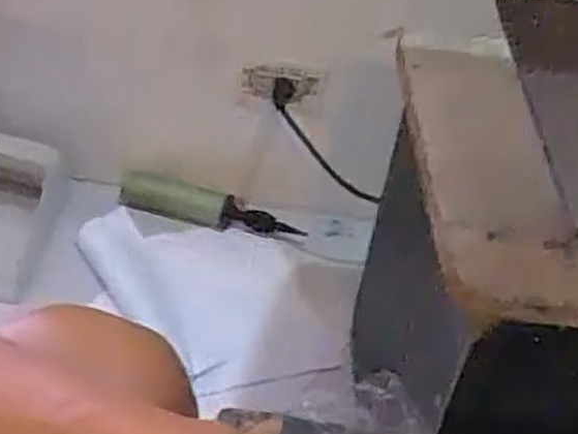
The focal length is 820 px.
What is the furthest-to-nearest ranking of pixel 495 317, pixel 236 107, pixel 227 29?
pixel 236 107 → pixel 227 29 → pixel 495 317

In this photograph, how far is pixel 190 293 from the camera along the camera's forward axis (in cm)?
116.2

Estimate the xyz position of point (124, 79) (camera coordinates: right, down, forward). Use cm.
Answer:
(-25.3, -21.3, 124.8)

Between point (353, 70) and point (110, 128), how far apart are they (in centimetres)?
45.8

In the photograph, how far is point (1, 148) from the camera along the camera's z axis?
1.129 metres

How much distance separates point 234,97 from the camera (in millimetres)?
1169

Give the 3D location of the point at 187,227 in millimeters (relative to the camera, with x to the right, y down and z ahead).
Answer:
(-148, 16, 1188)

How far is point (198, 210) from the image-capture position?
1.209 meters

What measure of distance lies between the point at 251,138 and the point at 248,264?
0.190 m

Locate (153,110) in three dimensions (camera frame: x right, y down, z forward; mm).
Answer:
(-213, -169, 1279)

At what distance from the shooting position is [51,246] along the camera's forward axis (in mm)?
1135

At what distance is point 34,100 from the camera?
1.359m

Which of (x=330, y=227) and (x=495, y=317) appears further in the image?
(x=330, y=227)

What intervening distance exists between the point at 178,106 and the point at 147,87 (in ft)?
0.186

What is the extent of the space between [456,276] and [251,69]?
55.9 cm

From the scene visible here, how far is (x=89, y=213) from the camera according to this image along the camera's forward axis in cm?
116.2

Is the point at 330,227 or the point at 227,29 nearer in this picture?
the point at 227,29

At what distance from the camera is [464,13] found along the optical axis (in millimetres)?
1055

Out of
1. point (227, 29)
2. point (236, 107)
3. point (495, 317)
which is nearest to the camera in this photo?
point (495, 317)

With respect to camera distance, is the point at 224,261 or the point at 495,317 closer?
the point at 495,317

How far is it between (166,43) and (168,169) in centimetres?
25.0

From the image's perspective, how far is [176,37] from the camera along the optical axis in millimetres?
1144

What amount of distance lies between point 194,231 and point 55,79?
1.215ft
